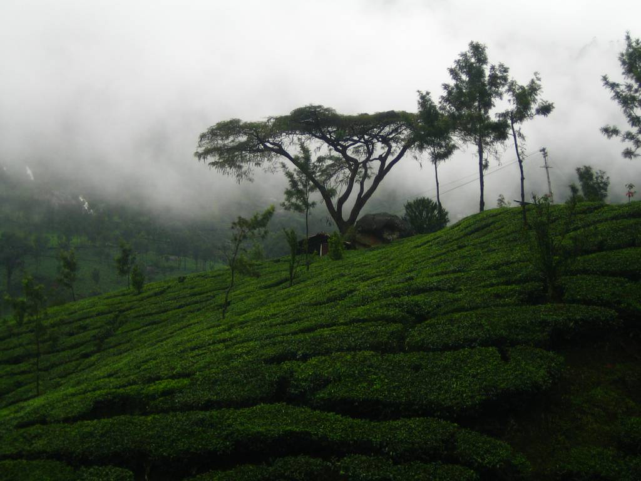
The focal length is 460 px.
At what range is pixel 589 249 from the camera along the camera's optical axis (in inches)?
728

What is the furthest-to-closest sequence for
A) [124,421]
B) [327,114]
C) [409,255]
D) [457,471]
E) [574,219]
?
[327,114] > [409,255] > [574,219] > [124,421] > [457,471]

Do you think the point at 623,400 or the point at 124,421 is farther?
the point at 124,421

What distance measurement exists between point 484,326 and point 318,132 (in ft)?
120

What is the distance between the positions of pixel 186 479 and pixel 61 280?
2013 inches

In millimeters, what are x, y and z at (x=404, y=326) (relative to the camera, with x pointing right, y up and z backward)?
(2921, -2986, -15930)

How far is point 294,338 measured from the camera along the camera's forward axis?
16984mm

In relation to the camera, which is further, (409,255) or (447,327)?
(409,255)

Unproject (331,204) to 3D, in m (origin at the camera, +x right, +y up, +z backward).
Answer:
(1.15, 3.79, -48.34)

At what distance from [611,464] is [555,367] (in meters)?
2.85

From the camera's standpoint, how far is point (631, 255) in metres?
16.3

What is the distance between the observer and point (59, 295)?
64.0m

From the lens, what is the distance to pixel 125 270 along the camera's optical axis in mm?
55875

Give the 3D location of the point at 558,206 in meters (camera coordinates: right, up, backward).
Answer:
(14.57, 2.05, -28.08)

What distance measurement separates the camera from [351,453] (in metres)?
9.97

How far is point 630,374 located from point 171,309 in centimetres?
3141

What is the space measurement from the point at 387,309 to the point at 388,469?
29.7ft

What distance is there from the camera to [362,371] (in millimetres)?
12859

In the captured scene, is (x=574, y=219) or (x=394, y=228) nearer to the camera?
(x=574, y=219)

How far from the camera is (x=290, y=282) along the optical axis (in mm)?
31594

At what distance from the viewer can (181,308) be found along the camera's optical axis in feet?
116

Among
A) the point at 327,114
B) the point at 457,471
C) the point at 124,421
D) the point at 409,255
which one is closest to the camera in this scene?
the point at 457,471

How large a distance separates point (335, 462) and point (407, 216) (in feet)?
136
